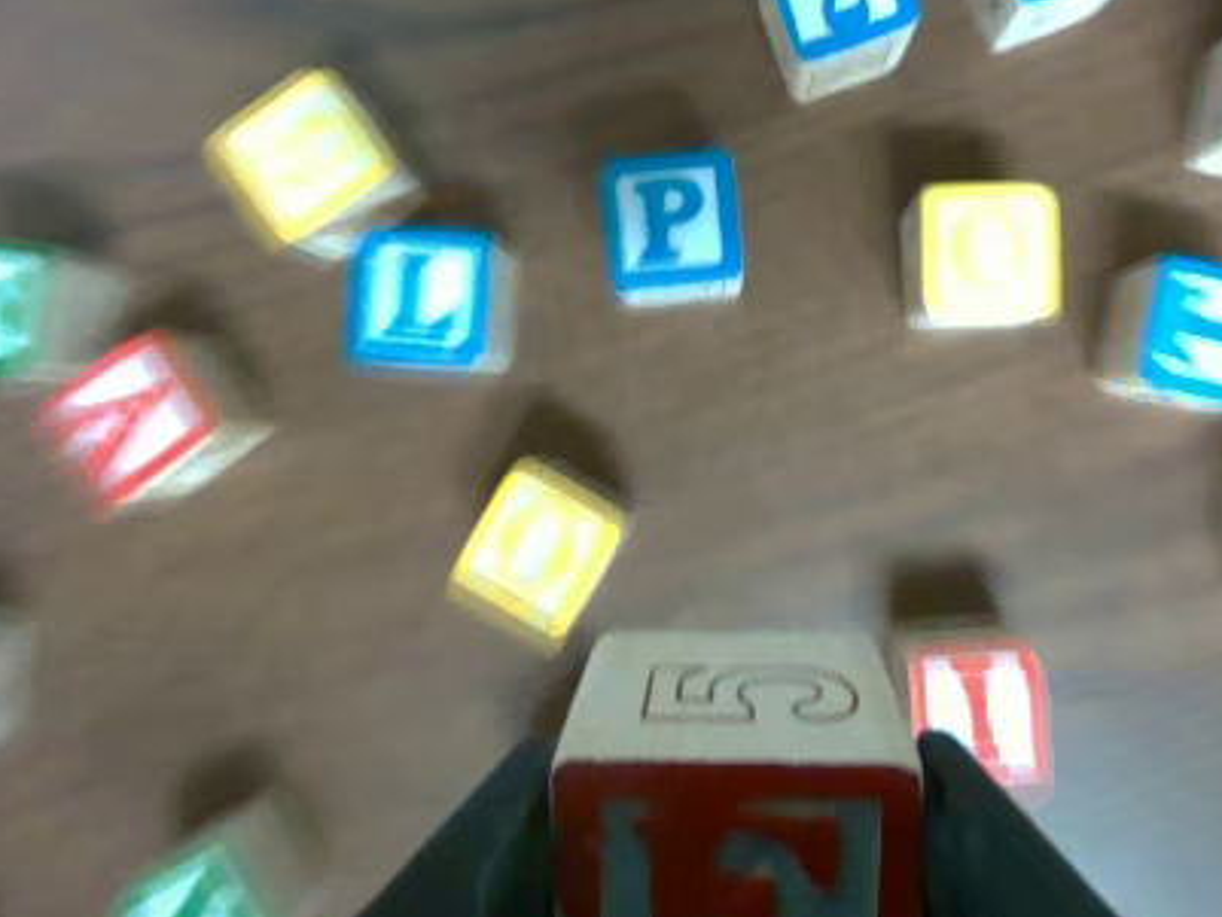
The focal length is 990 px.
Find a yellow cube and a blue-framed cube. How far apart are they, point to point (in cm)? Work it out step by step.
Yellow cube: pixel (534, 562), depth ≈ 22.6 cm
Blue-framed cube: pixel (674, 242), depth ≈ 22.4 cm
Offset across the image ≈ 7.9 cm
Depth offset = 22.6 − 22.4 = 0.2 cm
Distance = √(offset across the image² + depth offset²) = √(7.9² + 0.2²) = 7.9 cm
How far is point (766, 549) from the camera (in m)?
0.26
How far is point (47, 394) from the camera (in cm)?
25.7
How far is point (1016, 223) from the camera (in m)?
0.22
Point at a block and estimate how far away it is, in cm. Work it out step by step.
Pixel: (735, 784)
Edges: (553, 808), (921, 808)
Span in pixels = 921 − 553 = 368 px
True span ≈ 2.8 cm
Depth = focal length × true span / span in pixels = 990 × 2.8 / 368 = 7.5 cm
